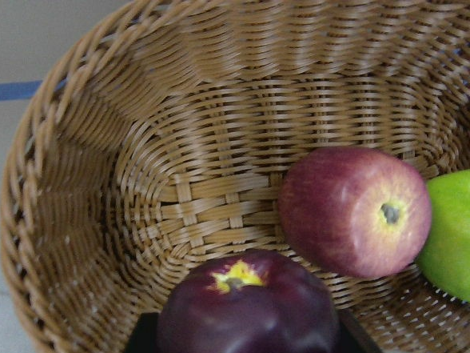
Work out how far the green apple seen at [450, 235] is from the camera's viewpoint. 21.4 cm.
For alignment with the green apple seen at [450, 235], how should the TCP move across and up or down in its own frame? 12.3 cm to the right, then 2.6 cm up.
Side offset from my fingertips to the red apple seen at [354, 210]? 5.6 cm to the right.
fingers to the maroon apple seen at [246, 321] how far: 3.7 cm.
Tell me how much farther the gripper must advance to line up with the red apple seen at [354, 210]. 2.8 cm.
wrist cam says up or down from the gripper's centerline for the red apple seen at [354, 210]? Up.
